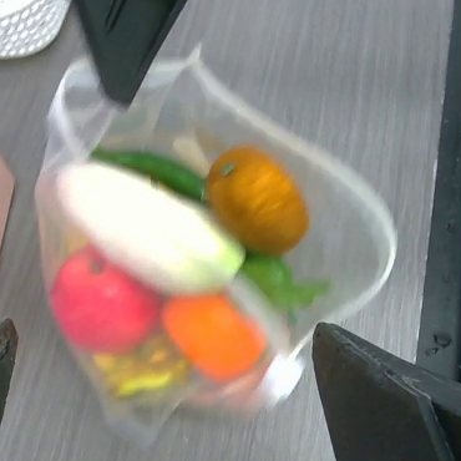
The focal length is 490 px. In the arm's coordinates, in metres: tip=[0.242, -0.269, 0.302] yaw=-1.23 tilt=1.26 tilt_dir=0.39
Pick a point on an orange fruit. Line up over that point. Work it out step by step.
Orange fruit: pixel (256, 199)
Going straight down, the gripper lands at: (222, 417)
Gap right in the image ≈ 0.034 m
Gap up in the image ≈ 0.098 m
Image right, in the arm's axes = (cos(yaw), sin(yaw)) = (cos(-1.23), sin(-1.23)) = (0.334, -0.942)
Image up, in the arm's axes = (-sin(yaw), cos(yaw)) = (0.942, 0.334)
Move = gap right · image right + gap up · image up = 0.034 · (0.334, -0.942) + 0.098 · (0.942, 0.334) = (0.104, 0.001) m
New position = tip + move = (0.242, -0.269) + (0.104, 0.001) = (0.346, -0.268) m
Distance to move = √(0.104² + 0.001²) = 0.104 m
Already lined up (within 0.02 m)? 0.104 ≥ 0.02, so no
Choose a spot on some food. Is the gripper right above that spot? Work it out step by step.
Food: pixel (163, 238)
Going straight down, the gripper lands at: (222, 417)
Gap right in the image ≈ -0.020 m
Gap up in the image ≈ 0.084 m
Image right, in the arm's axes = (cos(yaw), sin(yaw)) = (cos(-1.23), sin(-1.23)) = (0.334, -0.942)
Image up, in the arm's axes = (-sin(yaw), cos(yaw)) = (0.942, 0.334)
Move = gap right · image right + gap up · image up = -0.020 · (0.334, -0.942) + 0.084 · (0.942, 0.334) = (0.072, 0.047) m
New position = tip + move = (0.242, -0.269) + (0.072, 0.047) = (0.314, -0.222) m
Distance to move = √(0.072² + 0.047²) = 0.086 m
Lined up (within 0.02 m)? 0.086 ≥ 0.02, so no
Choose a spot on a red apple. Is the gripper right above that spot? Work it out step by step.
Red apple: pixel (106, 312)
Going straight down, the gripper lands at: (222, 417)
Gap right in the image ≈ -0.063 m
Gap up in the image ≈ 0.054 m
Image right, in the arm's axes = (cos(yaw), sin(yaw)) = (cos(-1.23), sin(-1.23)) = (0.334, -0.942)
Image up, in the arm's axes = (-sin(yaw), cos(yaw)) = (0.942, 0.334)
Move = gap right · image right + gap up · image up = -0.063 · (0.334, -0.942) + 0.054 · (0.942, 0.334) = (0.030, 0.077) m
New position = tip + move = (0.242, -0.269) + (0.030, 0.077) = (0.272, -0.192) m
Distance to move = √(0.030² + 0.077²) = 0.083 m
Lined up (within 0.02 m)? 0.083 ≥ 0.02, so no
